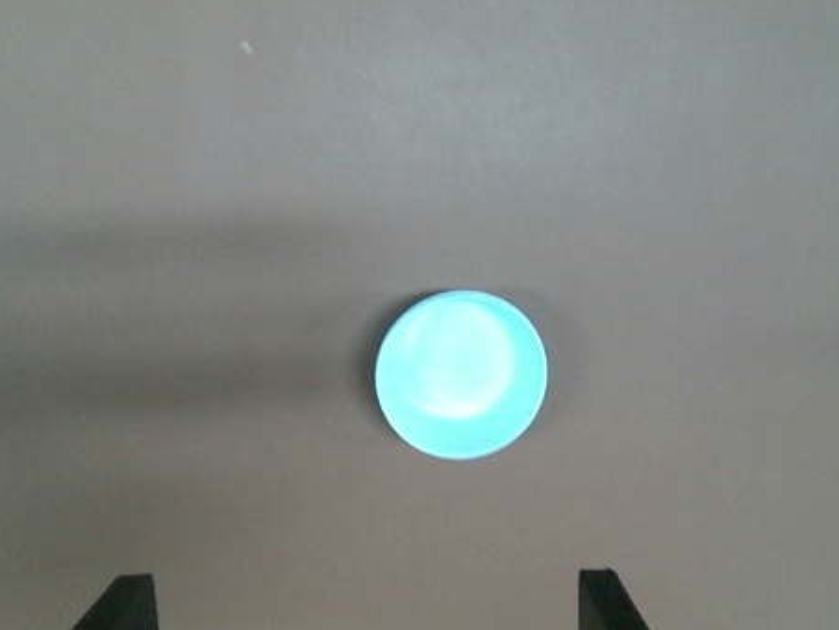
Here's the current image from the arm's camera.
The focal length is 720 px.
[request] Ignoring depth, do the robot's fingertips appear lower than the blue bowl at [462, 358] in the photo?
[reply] Yes.
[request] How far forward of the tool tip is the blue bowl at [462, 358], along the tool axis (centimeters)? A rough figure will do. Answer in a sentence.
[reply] Depth-wise, along the approach, the blue bowl at [462, 358] lies in front of the fingers by 36 centimeters.
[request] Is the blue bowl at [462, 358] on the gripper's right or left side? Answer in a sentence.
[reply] The lateral correction needed for the blue bowl at [462, 358] is to the right.
